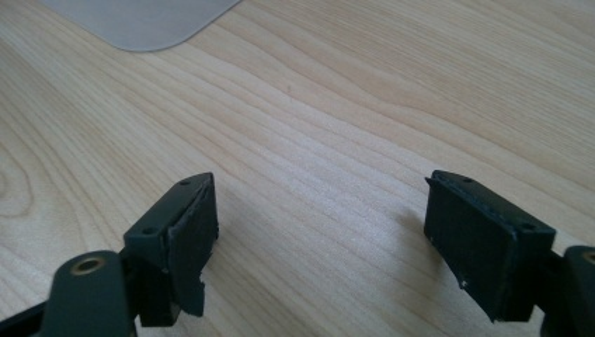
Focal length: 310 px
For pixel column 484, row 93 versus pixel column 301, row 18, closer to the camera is pixel column 484, row 93.
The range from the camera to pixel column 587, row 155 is 118 mm.
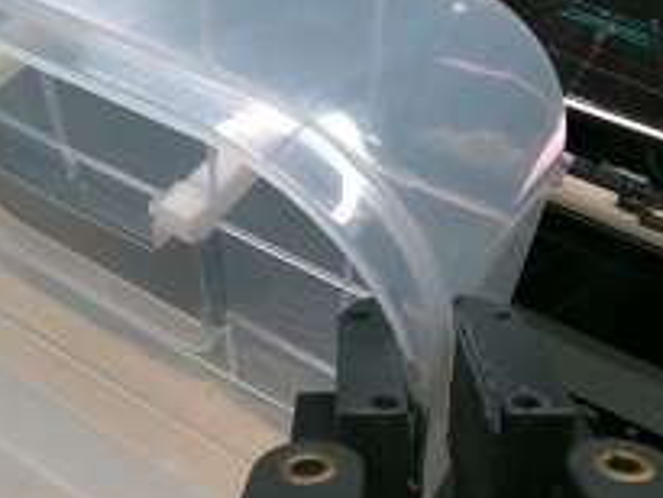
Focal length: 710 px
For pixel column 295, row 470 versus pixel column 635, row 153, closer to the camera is pixel column 295, row 470.
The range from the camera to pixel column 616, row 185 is 1327 mm.
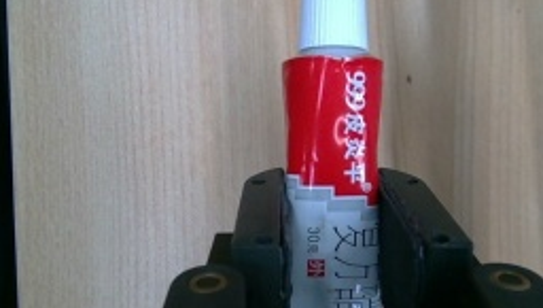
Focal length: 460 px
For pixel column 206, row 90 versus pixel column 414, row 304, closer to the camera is pixel column 414, row 304.
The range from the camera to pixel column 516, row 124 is 136 mm.
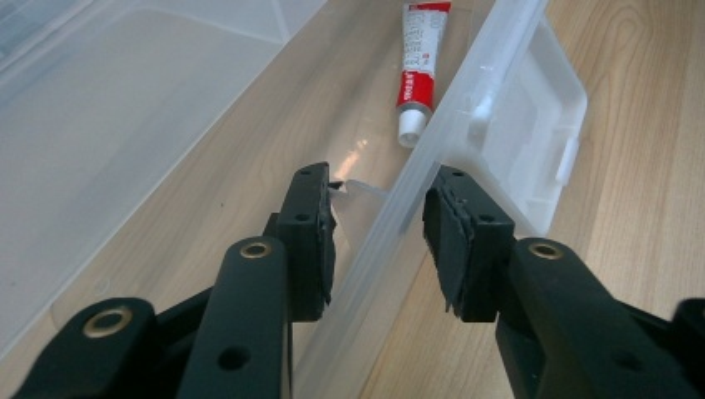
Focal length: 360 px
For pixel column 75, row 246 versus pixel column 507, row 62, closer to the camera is pixel column 507, row 62.
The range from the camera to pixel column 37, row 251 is 208 mm.
